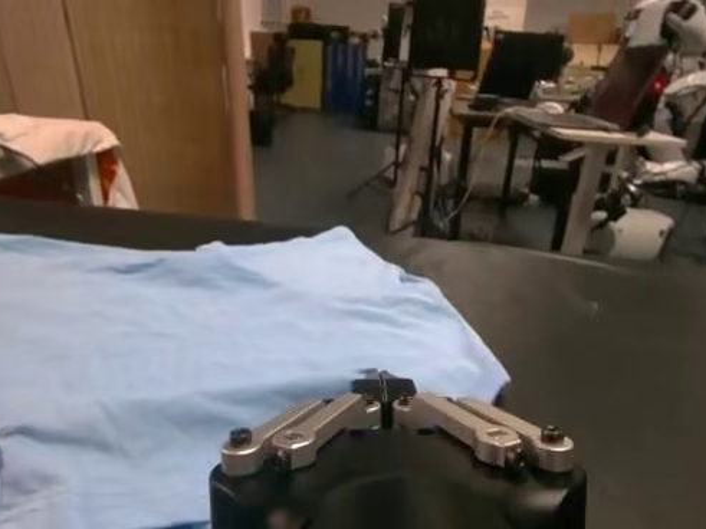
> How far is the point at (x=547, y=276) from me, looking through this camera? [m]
0.45m
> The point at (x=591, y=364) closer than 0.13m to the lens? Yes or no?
No
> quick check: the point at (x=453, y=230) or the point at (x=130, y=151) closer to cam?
The point at (x=130, y=151)
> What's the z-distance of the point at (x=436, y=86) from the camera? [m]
2.07m
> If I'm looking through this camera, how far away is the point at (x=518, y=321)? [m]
0.38m
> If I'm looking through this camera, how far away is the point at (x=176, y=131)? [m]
1.86m
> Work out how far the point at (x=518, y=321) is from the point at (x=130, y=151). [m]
1.80m
